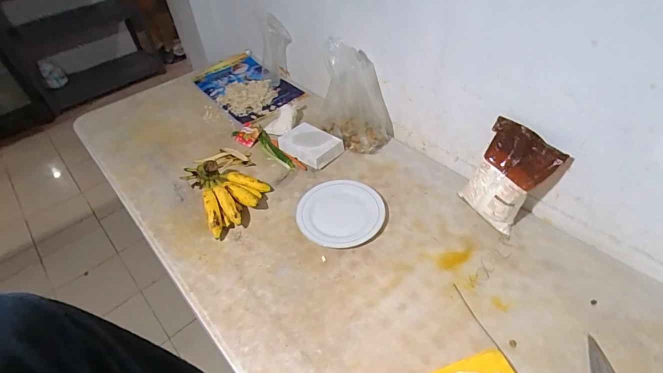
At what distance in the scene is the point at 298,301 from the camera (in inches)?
31.60

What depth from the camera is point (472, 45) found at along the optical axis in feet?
2.730

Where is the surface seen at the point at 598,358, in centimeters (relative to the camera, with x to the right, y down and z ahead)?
(19.6, 12.7, 27.3)

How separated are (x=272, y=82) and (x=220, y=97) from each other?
20.5cm

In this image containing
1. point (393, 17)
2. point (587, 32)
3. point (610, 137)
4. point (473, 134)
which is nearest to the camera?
point (587, 32)

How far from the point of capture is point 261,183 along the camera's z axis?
104.5 cm

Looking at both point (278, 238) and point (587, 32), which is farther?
point (278, 238)

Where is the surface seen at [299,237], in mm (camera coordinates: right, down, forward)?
(-80, 127, 921)

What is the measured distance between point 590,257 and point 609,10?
1.709ft

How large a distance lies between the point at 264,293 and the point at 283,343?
126 mm

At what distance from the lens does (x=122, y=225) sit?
2011 mm

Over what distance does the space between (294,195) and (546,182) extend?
0.626 meters

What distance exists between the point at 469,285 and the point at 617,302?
278mm

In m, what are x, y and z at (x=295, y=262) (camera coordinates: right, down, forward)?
(-0.084, 0.179, 0.868)

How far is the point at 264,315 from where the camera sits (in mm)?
784

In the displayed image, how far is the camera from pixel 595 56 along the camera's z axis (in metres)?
0.650

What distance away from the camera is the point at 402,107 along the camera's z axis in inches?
44.05

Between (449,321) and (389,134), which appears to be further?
(389,134)

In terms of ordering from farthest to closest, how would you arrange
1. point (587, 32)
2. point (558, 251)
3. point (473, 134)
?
point (473, 134)
point (558, 251)
point (587, 32)

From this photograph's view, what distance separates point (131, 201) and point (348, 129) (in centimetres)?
65.6

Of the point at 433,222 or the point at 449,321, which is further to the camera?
the point at 433,222

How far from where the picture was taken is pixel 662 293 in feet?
2.336

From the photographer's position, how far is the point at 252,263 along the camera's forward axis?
87.6 centimetres
